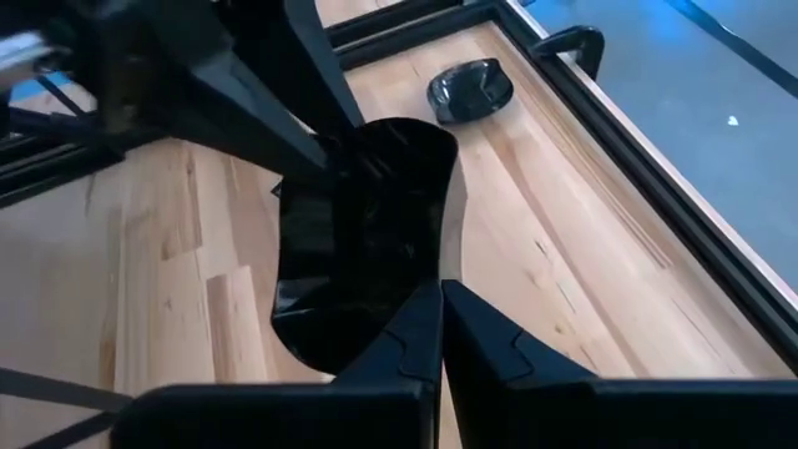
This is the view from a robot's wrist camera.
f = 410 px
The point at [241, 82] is 252 mm above the tabletop.
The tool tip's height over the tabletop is 224 mm.
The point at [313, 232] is 207 mm above the tabletop.
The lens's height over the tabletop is 328 mm.
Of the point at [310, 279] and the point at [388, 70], the point at [388, 70] is lower.
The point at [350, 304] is 200 mm above the tabletop.
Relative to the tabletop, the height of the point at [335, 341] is 194 mm.
